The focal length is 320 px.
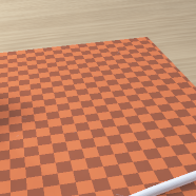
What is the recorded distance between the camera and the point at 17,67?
366mm

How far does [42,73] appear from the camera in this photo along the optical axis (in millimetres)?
355

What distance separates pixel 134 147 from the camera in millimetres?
251

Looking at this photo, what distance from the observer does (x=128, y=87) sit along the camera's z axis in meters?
0.330

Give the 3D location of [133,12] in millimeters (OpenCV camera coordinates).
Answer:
(54, -135, 530)

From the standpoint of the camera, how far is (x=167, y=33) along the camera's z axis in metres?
0.452

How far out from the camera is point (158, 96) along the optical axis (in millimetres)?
314

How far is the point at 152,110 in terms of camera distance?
0.295 meters

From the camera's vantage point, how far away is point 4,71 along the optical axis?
0.360m

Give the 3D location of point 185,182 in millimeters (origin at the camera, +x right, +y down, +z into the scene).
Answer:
(57, 57, 215)

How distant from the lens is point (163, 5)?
1.818 feet
